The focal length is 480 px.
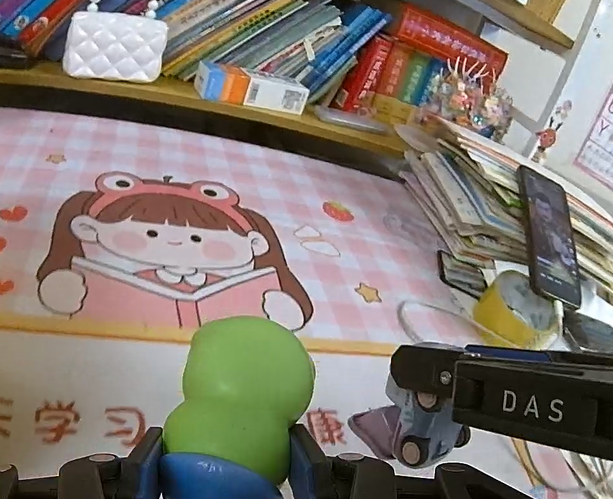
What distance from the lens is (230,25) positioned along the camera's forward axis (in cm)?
58.2

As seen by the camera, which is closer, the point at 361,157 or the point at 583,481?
the point at 583,481

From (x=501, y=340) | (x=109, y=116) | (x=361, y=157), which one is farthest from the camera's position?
(x=361, y=157)

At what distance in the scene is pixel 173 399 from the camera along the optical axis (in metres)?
0.25

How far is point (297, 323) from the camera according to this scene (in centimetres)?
34.8

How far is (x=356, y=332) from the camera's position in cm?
36.7

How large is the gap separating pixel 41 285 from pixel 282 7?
0.50m

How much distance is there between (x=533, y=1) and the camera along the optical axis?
61.1 centimetres

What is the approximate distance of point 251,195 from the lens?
48.6cm

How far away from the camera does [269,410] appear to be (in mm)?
132

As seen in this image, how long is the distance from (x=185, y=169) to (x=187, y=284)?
18.9 centimetres

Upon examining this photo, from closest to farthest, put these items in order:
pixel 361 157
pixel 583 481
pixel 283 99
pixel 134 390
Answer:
1. pixel 134 390
2. pixel 583 481
3. pixel 283 99
4. pixel 361 157

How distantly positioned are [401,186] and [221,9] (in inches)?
13.81

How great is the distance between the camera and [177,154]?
20.07 inches

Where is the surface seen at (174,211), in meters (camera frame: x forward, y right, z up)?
(0.411, -0.116, 0.035)

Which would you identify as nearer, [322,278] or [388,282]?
[322,278]

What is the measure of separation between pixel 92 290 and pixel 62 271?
2.9 centimetres

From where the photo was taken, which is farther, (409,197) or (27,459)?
(409,197)

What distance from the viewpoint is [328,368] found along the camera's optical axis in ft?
1.05

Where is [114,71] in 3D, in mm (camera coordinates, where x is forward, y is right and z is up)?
(525, -225, 227)

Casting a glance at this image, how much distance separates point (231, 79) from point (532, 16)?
0.45 metres

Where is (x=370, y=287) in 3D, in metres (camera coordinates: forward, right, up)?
(0.426, 0.057, -0.033)

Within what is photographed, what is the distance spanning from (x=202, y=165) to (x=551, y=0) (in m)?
0.61
